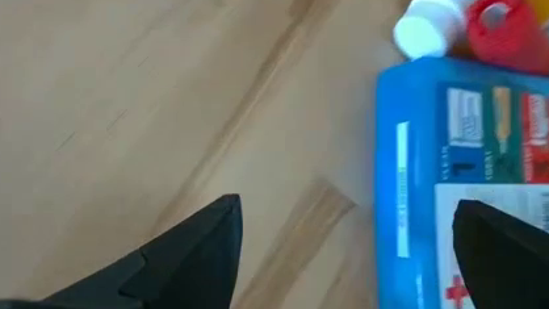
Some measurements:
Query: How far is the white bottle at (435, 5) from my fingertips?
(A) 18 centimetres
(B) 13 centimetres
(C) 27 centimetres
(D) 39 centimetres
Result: A
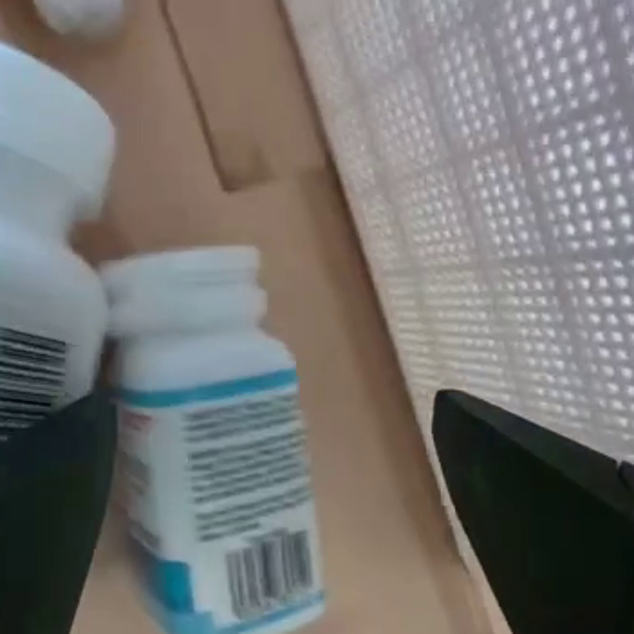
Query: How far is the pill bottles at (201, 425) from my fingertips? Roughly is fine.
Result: 2 centimetres.
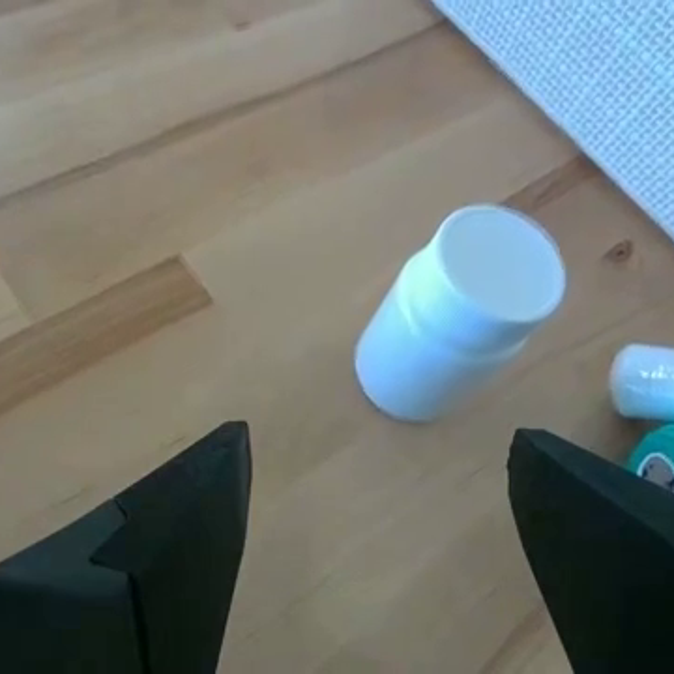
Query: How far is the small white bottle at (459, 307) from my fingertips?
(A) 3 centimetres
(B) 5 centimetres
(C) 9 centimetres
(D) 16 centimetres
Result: B
